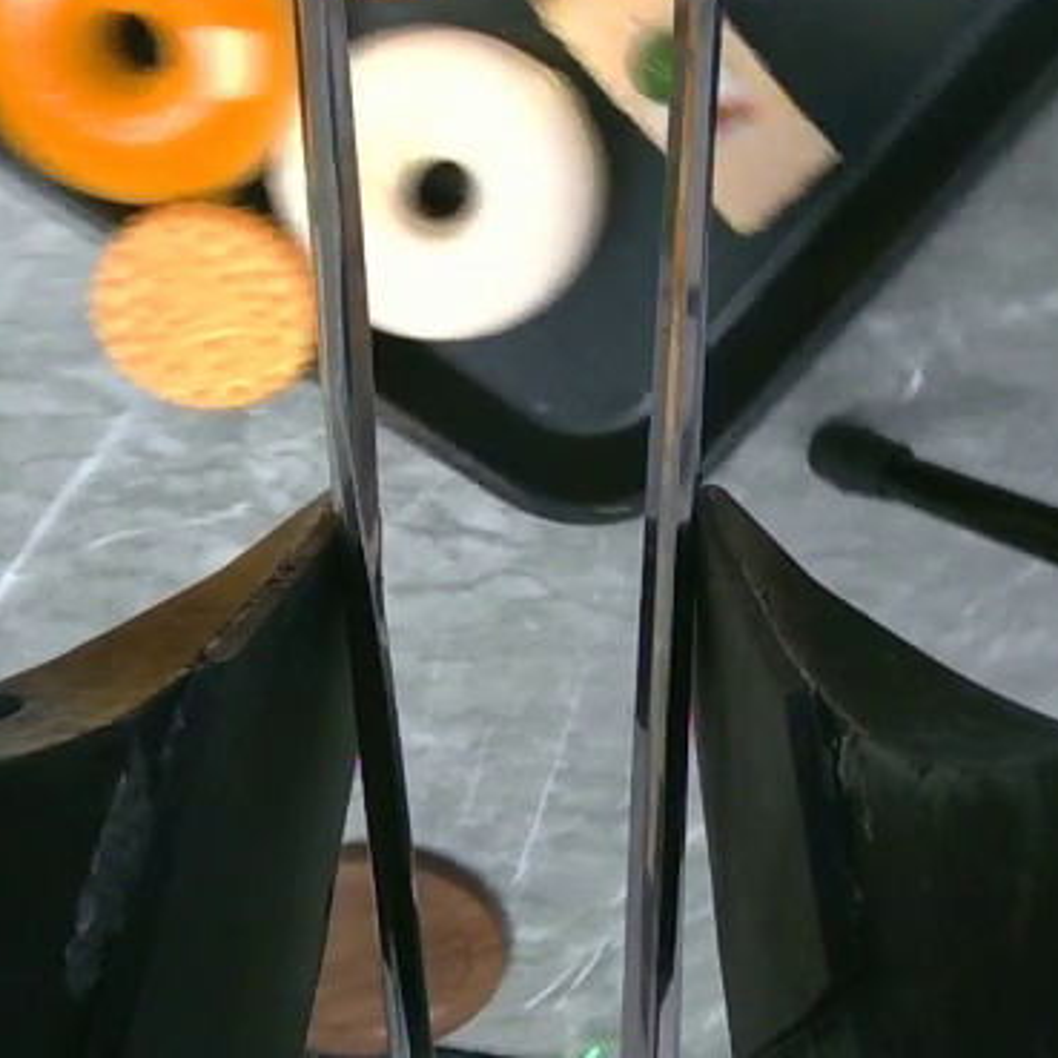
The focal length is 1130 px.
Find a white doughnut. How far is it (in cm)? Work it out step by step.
Pixel: (454, 104)
Edges: (472, 32), (494, 335)
Size in pixels = √((494 − 472)² + (335 − 32)²) = 304 px
Physical size ≈ 6.6 cm
Depth = focal length × physical size / size in pixels = 1130 × 6.6 / 304 = 24.5 cm
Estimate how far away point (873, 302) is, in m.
0.294
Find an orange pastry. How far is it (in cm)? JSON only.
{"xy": [118, 24], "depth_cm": 22.9}
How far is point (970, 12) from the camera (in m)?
0.266
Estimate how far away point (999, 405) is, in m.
0.310
